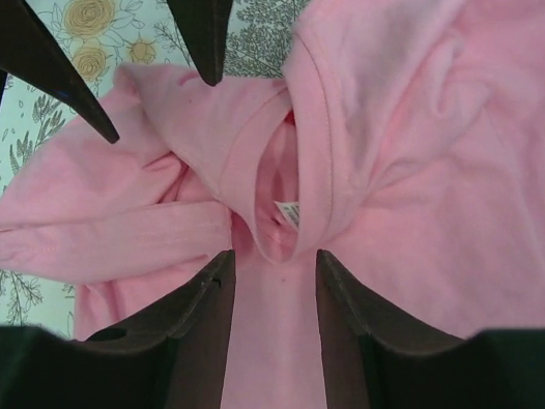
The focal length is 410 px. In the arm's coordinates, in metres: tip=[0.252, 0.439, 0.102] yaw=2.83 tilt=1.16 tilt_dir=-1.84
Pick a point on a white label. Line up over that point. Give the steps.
White label: at (288, 213)
Going straight down, the gripper lands at: (291, 282)
Offset right in the picture ≈ 0.001 m
Offset up in the picture ≈ 0.033 m
Picture right, in the arm's axes = (cos(yaw), sin(yaw)) = (cos(2.83), sin(2.83)) = (-0.952, 0.307)
Picture up, in the arm's axes = (-sin(yaw), cos(yaw)) = (-0.307, -0.952)
Move = offset right · picture right + offset up · picture up = 0.001 · (-0.952, 0.307) + 0.033 · (-0.307, -0.952) = (-0.011, -0.031) m
New position = tip + move = (0.252, 0.439) + (-0.011, -0.031) = (0.241, 0.408) m
Length of the move = √((-0.011)² + (-0.031)²) = 0.033 m
Lined up to begin with (within 0.02 m)? 0.033 ≥ 0.02, so no
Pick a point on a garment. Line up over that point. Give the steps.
Garment: at (445, 140)
Going straight down, the gripper lands at: (291, 282)
Offset right in the picture ≈ 0.076 m
Offset up in the picture ≈ 0.060 m
Picture right, in the arm's axes = (cos(yaw), sin(yaw)) = (cos(2.83), sin(2.83)) = (-0.952, 0.307)
Picture up, in the arm's axes = (-sin(yaw), cos(yaw)) = (-0.307, -0.952)
Move = offset right · picture right + offset up · picture up = 0.076 · (-0.952, 0.307) + 0.060 · (-0.307, -0.952) = (-0.091, -0.034) m
New position = tip + move = (0.252, 0.439) + (-0.091, -0.034) = (0.161, 0.405) m
Length of the move = √((-0.091)² + (-0.034)²) = 0.097 m
Lined up to begin with (within 0.02 m)? 0.097 ≥ 0.02, so no
